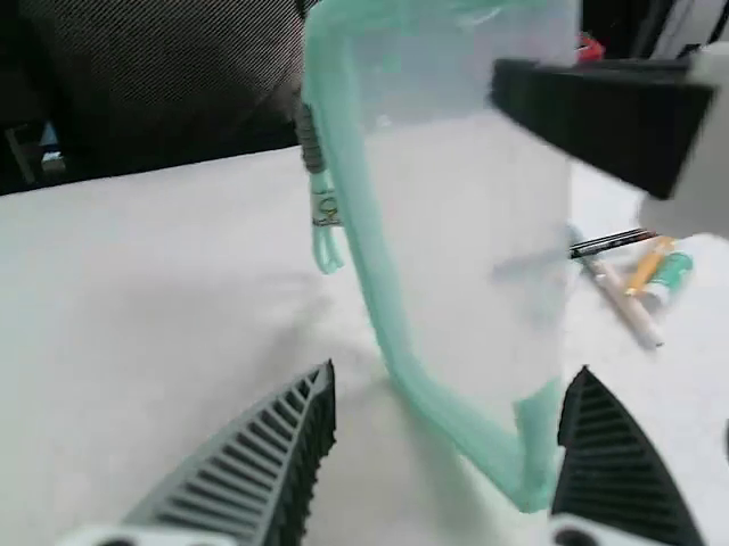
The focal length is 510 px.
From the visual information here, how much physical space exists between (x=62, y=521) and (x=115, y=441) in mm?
47

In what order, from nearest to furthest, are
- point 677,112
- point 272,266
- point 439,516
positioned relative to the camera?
point 677,112 → point 439,516 → point 272,266

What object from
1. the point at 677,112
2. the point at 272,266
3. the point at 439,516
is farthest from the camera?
the point at 272,266

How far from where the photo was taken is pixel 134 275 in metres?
0.41

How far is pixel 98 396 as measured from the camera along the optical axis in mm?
323

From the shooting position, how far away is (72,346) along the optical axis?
0.35 m

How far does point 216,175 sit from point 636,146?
18.22 inches

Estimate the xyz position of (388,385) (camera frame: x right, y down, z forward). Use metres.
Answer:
(0.014, 0.072, 0.329)

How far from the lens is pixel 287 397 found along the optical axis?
4.52 inches

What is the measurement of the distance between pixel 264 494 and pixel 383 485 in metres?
0.21

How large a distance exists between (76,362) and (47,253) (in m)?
0.14

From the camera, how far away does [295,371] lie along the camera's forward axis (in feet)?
1.10

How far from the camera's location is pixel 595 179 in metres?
0.53

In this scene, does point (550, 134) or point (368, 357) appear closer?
point (550, 134)

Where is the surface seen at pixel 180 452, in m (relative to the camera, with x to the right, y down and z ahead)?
(-0.106, 0.102, 0.294)

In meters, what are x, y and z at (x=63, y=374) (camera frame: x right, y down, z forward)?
(-0.196, 0.066, 0.335)

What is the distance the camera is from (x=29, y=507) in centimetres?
26.8

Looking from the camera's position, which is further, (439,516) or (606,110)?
(439,516)

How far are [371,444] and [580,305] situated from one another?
0.20m

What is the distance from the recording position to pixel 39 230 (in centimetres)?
45.2

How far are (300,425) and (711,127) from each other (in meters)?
0.10

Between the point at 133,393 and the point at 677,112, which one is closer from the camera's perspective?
the point at 677,112

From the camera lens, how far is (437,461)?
0.958 ft
